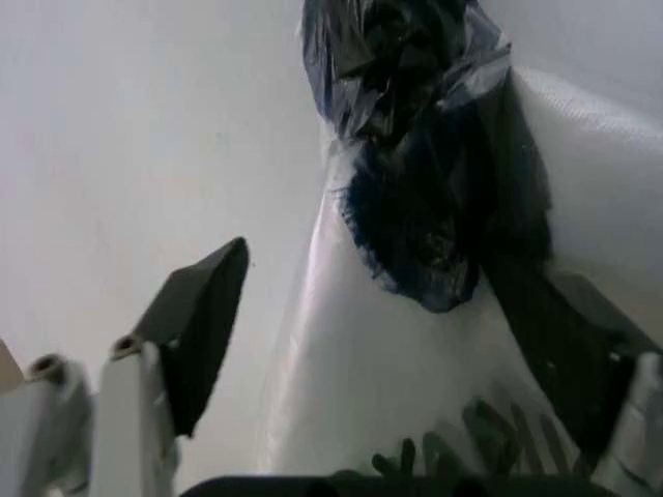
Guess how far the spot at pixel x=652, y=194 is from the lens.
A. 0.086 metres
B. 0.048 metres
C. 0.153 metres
A.
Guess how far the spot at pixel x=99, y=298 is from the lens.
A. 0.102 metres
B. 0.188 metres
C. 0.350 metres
C.
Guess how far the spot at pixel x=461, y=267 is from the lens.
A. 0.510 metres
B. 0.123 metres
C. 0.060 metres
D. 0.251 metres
B.
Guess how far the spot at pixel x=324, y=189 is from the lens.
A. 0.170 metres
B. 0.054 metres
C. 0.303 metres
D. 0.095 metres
A.
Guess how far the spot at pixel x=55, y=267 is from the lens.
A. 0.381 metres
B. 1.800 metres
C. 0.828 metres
A.
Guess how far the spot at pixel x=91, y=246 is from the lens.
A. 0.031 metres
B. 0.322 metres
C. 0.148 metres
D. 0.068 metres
B.
